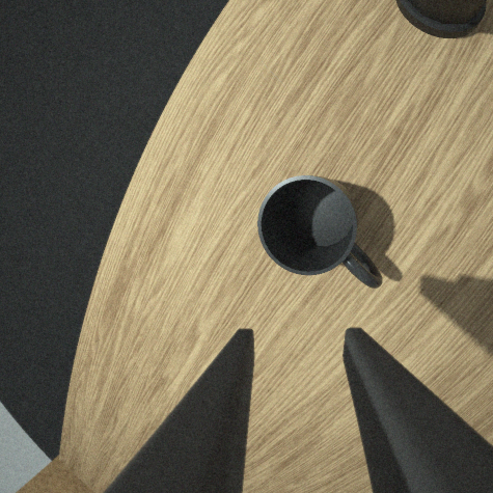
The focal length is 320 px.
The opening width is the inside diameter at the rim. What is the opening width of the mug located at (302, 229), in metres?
0.067m
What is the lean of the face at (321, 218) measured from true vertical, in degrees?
90°
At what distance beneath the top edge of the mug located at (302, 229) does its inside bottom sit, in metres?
0.077m
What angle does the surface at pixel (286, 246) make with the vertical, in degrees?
2°
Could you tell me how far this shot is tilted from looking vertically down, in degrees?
25°
